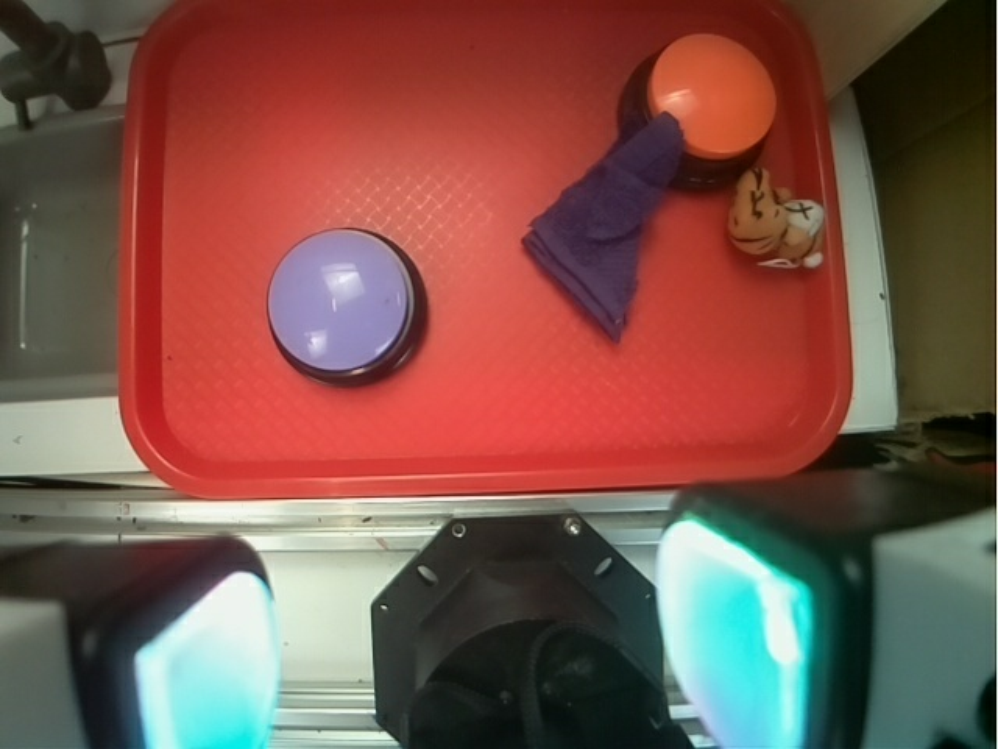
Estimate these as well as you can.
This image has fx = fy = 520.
The breadth of the orange button seen at column 708, row 81 is about 0.070 m.
The breadth of the purple button seen at column 348, row 297 is about 0.081 m.
Along the camera's viewing axis, the orange button seen at column 708, row 81 is 0.262 m out.
